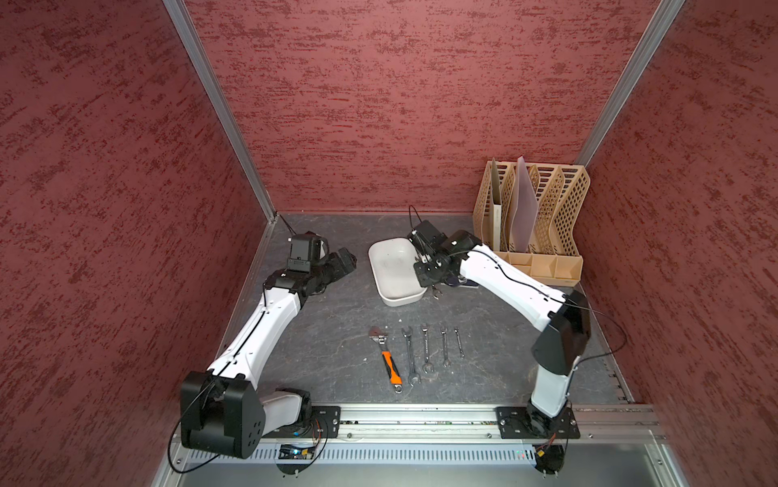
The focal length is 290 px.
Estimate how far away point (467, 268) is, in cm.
55.5
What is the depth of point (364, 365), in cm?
84.9
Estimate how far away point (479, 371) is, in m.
0.840
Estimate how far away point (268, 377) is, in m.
0.830
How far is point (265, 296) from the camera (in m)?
0.540
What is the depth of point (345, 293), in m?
0.998
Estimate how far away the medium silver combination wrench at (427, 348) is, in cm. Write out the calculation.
Opposite edges: (426, 325), (428, 372)
Actual size: about 13.6 cm
Size in the image = sqrt((428 - 426)^2 + (372 - 325)^2) = 47 px
Distance from the camera = focal length * actual size / size in the image = 290 * 13.6 / 47 = 83.9 cm
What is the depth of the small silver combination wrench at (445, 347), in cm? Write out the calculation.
Opposite edges: (444, 329), (446, 365)
Actual size: about 10.5 cm
Size in the image = sqrt((446 - 444)^2 + (365 - 329)^2) = 36 px
Distance from the camera = focal length * actual size / size in the image = 290 * 10.5 / 36 = 84.6 cm
